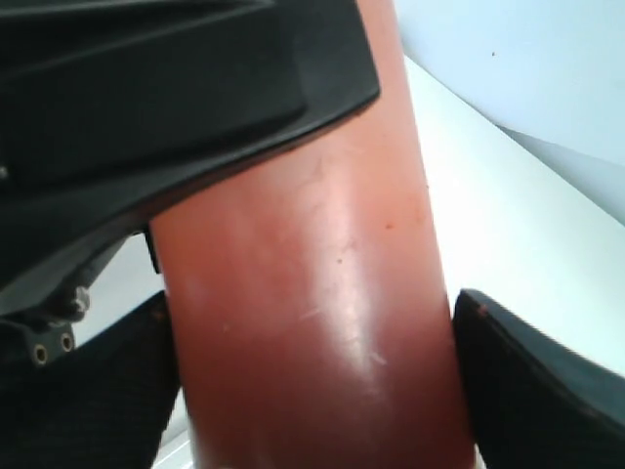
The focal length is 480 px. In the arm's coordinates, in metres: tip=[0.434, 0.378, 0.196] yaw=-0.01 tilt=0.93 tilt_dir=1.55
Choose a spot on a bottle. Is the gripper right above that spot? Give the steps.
Bottle: at (312, 322)
Where the gripper would land: (317, 349)
Gap right in the picture ~ -0.002 m
Gap up in the picture ~ -0.006 m (measured parallel to the ground, though from here the point appears above the landing spot)
Picture right, in the arm's axes = (cos(yaw), sin(yaw)) = (cos(-0.01), sin(-0.01)) = (1.000, -0.010)
Picture up, in the arm's axes = (-sin(yaw), cos(yaw)) = (0.010, 1.000)
Move = gap right * picture right + gap up * picture up = -0.002 * (1.000, -0.010) + (-0.006) * (0.010, 1.000) = (-0.002, -0.006) m
Goal = tip + move = (0.434, 0.378) + (-0.002, -0.006) = (0.432, 0.372) m
Length of the move = sqrt((-0.002)**2 + (-0.006)**2) = 0.006 m
Lined up (within 0.02 m)? 0.006 < 0.02, so yes
